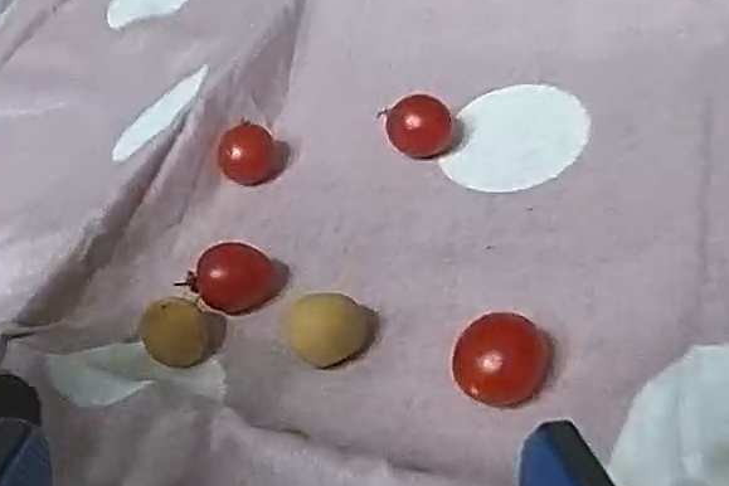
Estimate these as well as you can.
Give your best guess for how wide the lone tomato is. To grasp the lone tomato, the gripper must open about 3.1 cm.
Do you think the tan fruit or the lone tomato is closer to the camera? Comparing the tan fruit and the lone tomato, the smaller distance from the camera belongs to the lone tomato.
